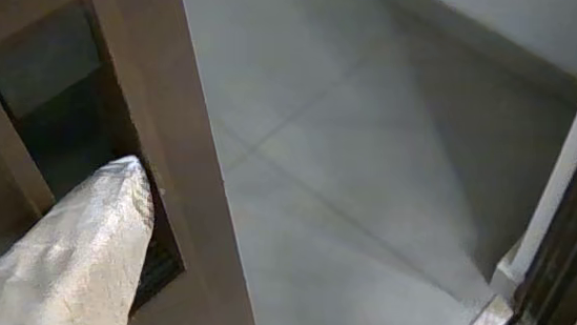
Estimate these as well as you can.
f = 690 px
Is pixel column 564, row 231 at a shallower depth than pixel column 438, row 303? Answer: Yes
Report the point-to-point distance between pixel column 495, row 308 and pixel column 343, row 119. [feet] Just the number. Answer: 1.7
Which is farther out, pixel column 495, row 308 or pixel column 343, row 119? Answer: pixel column 343, row 119
